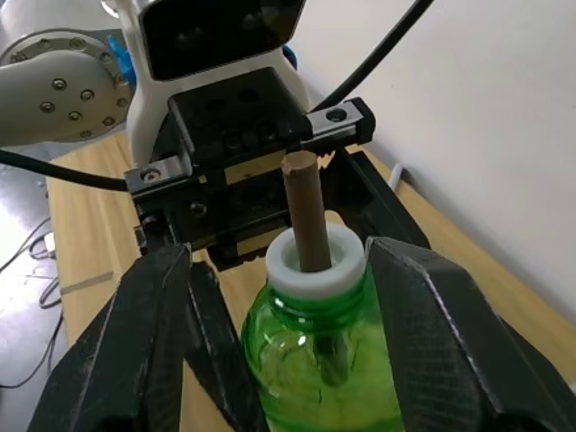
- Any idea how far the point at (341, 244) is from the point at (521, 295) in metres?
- Close to 0.302 m.
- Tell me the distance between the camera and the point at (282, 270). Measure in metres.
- Somewhere near 0.115 m.
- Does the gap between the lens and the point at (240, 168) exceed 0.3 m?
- No
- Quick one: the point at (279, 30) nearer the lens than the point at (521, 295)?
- Yes
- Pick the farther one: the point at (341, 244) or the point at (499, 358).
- Probably the point at (341, 244).
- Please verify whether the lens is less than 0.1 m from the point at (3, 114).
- No
